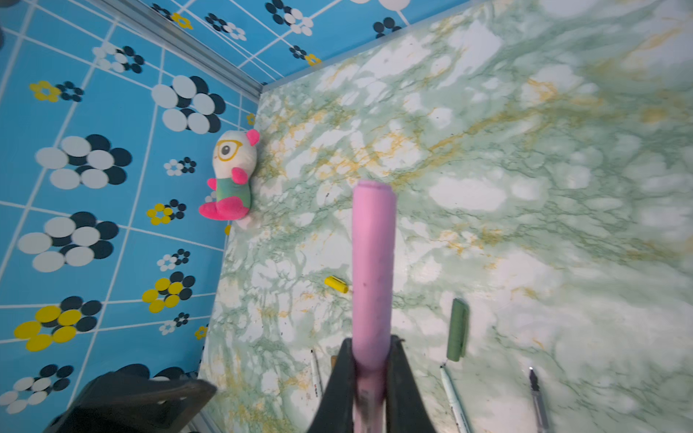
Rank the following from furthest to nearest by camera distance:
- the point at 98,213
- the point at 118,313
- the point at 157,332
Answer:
the point at 157,332
the point at 118,313
the point at 98,213

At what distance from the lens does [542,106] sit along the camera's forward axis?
0.239 m

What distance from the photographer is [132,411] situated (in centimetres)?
18.4

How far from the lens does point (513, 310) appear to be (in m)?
0.228

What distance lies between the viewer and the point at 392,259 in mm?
71

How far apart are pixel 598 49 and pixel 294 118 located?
0.481 m

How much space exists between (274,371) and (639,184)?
1.711ft

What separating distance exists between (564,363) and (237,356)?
53.0 centimetres

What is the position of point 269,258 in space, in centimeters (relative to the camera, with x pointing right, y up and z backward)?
(-15.1, -7.8, -50.3)

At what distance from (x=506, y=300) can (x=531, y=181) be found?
116mm

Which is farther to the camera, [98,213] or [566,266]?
[98,213]

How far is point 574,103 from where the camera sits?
8.73 inches

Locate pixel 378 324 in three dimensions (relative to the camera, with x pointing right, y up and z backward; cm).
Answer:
(1.0, -3.1, -7.5)

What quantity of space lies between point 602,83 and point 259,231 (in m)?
0.563

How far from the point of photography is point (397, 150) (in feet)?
1.139

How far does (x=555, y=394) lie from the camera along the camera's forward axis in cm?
19.9

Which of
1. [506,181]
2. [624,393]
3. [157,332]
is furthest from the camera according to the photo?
[157,332]

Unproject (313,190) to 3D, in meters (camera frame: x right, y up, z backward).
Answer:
(-0.057, 0.045, -0.451)

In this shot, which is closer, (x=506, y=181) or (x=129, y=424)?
(x=129, y=424)

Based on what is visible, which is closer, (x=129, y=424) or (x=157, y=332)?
(x=129, y=424)

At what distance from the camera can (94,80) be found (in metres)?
0.500

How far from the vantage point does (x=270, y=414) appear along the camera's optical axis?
423 mm

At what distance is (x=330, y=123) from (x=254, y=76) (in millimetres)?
354
